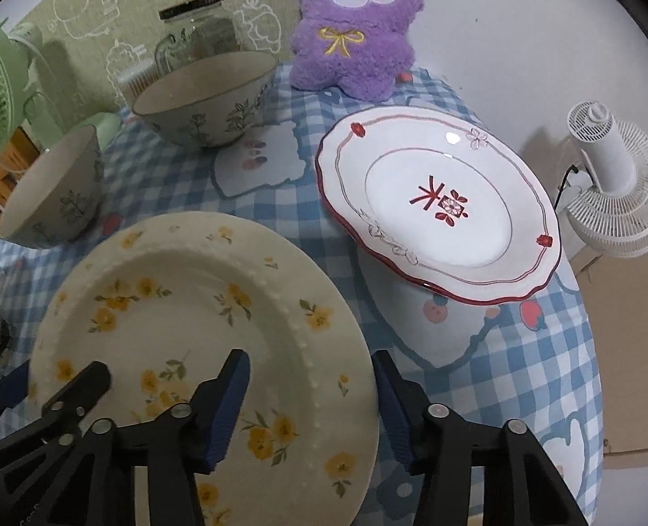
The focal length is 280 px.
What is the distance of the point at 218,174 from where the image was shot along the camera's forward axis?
0.679ft

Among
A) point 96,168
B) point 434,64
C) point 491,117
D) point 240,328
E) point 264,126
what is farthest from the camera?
point 491,117

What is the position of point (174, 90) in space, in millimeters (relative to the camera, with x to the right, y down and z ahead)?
(-136, -167, 200)

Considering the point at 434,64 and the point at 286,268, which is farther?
the point at 434,64

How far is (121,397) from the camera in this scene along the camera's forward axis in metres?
0.113

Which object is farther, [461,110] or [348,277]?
[461,110]

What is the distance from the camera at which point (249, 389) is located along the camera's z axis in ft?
0.396

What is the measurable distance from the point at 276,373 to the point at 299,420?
0.025 meters

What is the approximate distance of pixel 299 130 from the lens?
230 millimetres

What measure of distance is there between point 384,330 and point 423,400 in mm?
63

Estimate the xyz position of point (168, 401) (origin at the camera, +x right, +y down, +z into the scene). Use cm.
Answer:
(-8.2, 7.2, 11.7)

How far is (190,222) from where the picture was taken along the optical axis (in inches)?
5.52

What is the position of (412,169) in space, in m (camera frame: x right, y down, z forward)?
(0.068, -0.072, 0.199)

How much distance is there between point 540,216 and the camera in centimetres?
15.6

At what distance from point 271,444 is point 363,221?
11.7cm

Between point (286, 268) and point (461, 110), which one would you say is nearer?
point (286, 268)

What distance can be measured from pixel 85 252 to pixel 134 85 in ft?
0.734

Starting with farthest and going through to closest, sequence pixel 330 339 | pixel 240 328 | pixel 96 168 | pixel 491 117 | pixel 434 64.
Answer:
pixel 491 117 → pixel 434 64 → pixel 96 168 → pixel 240 328 → pixel 330 339

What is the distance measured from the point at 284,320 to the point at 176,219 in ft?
0.285

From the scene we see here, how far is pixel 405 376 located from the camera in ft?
0.430

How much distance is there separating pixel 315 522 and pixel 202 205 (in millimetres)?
205

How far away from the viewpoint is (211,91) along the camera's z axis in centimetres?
21.7

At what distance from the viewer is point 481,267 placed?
0.510 feet
